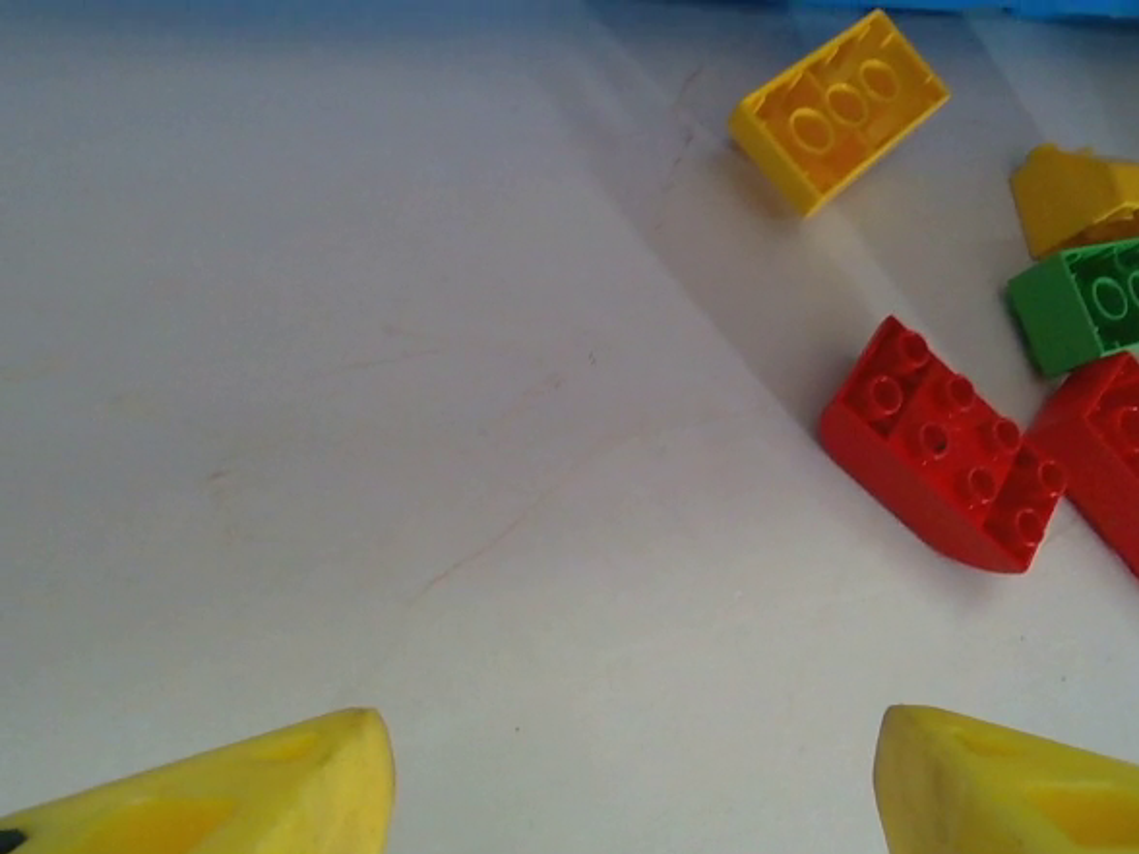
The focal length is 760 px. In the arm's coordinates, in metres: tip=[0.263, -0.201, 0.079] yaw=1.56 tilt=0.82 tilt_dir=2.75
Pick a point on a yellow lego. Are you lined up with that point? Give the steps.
Yellow lego: pixel (837, 111)
Going straight down, the gripper lands at: (516, 729)
Error right in the image ≈ 0.074 m
Error up in the image ≈ 0.151 m
Image right, in the arm's axes = (cos(yaw), sin(yaw)) = (cos(1.56), sin(1.56)) = (0.011, 1.000)
Image up, in the arm's axes = (-sin(yaw), cos(yaw)) = (-1.000, 0.011)
Move = error right × image right + error up × image up = 0.074 × (0.011, 1.000) + 0.151 × (-1.000, 0.011) = (-0.150, 0.076) m
Goal = tip + move = (0.263, -0.201) + (-0.150, 0.076) = (0.113, -0.125) m
Length of the move = √((-0.150)² + 0.076²) = 0.168 m
Lined up (within 0.02 m)? 0.168 ≥ 0.02, so no
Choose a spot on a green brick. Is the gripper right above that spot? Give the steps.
Green brick: pixel (1095, 301)
Going straight down, the gripper lands at: (516, 729)
Error right in the image ≈ 0.154 m
Error up in the image ≈ 0.110 m
Image right, in the arm's axes = (cos(yaw), sin(yaw)) = (cos(1.56), sin(1.56)) = (0.011, 1.000)
Image up, in the arm's axes = (-sin(yaw), cos(yaw)) = (-1.000, 0.011)
Move = error right × image right + error up × image up = 0.154 × (0.011, 1.000) + 0.110 × (-1.000, 0.011) = (-0.108, 0.155) m
Goal = tip + move = (0.263, -0.201) + (-0.108, 0.155) = (0.155, -0.046) m
Length of the move = √((-0.108)² + 0.155²) = 0.189 m
Lined up (within 0.02 m)? 0.189 ≥ 0.02, so no
